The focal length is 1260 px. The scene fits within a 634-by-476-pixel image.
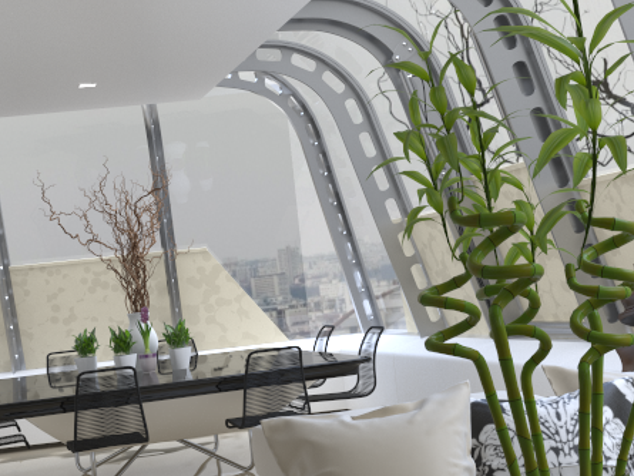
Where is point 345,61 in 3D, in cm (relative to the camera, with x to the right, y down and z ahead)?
(23, -142, 1027)

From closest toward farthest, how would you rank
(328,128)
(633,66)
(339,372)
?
1. (633,66)
2. (339,372)
3. (328,128)

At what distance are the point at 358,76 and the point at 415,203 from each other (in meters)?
1.13

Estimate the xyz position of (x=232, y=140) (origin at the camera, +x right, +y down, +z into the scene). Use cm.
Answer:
(-78, -92, 1203)

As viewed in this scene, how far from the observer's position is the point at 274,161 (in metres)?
12.1

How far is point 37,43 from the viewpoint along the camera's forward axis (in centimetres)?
786

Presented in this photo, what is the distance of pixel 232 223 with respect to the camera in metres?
12.2

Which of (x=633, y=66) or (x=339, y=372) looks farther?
(x=339, y=372)

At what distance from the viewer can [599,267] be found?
6.66 feet

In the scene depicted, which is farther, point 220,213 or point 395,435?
point 220,213

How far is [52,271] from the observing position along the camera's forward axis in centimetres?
1216

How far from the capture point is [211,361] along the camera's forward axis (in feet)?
32.1

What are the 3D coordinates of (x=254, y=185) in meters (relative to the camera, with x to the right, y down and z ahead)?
(-0.59, -0.49, 12.14)

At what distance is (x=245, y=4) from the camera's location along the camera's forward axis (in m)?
7.30

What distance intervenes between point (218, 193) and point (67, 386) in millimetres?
3919

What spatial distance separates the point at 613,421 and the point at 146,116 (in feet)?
28.7

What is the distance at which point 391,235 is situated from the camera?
10529 millimetres

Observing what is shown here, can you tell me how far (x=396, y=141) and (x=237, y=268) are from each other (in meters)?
2.74

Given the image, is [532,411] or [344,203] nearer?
[532,411]

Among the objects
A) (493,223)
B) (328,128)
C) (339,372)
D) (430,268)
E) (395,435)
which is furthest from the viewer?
(328,128)

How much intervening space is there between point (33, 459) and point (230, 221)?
2.85 metres

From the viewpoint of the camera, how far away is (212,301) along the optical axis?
1233cm

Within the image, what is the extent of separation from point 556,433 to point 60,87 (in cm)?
675
